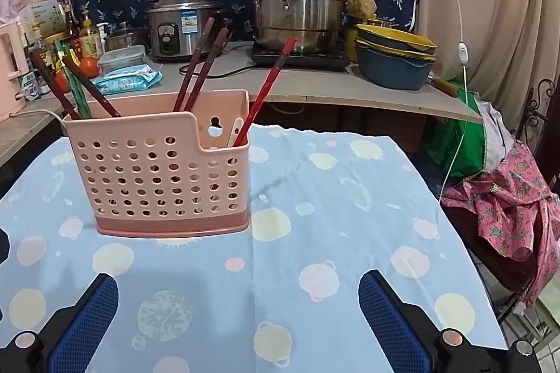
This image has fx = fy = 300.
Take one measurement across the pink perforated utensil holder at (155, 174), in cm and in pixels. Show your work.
Real span: about 16.0 cm
Edge pixels: (155, 93), (163, 237)
Span in the image = sqrt((163 - 155)^2 + (237 - 93)^2) = 144 px
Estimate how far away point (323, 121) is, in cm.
76.1
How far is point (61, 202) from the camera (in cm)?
37.2
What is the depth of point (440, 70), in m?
0.887
